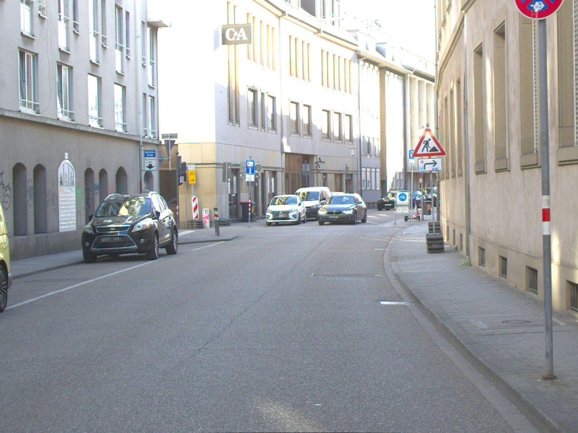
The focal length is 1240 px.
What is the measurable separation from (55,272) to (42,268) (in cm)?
46

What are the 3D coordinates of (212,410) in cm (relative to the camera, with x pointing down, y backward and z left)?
(140, -900, 56)

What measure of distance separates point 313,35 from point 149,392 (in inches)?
2752

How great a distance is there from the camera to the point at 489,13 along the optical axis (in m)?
21.7

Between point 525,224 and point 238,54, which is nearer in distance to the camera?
point 525,224

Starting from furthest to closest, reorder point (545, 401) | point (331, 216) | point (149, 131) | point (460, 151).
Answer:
point (331, 216), point (149, 131), point (460, 151), point (545, 401)

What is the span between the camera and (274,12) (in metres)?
69.4

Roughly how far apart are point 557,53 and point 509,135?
4.77 meters

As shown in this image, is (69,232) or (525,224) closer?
(525,224)

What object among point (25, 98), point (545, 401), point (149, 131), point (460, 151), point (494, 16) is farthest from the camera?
point (149, 131)

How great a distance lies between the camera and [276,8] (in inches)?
2755

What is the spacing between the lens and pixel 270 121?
68049 mm

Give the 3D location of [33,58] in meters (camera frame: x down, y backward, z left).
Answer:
(-4.01, -31.59, 6.53)

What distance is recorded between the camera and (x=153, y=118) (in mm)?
44258

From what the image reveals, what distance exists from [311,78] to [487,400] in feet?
228

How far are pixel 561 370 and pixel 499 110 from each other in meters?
11.1

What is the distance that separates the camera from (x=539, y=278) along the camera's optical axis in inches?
662

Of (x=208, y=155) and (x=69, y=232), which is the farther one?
(x=208, y=155)

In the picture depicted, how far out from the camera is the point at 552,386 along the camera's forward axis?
9.46 m

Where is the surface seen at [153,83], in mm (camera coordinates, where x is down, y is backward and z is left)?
(-4765, -44441, 4861)

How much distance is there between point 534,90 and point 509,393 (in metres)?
8.03

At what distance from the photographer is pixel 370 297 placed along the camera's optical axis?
18.9 metres

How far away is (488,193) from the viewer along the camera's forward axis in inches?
891
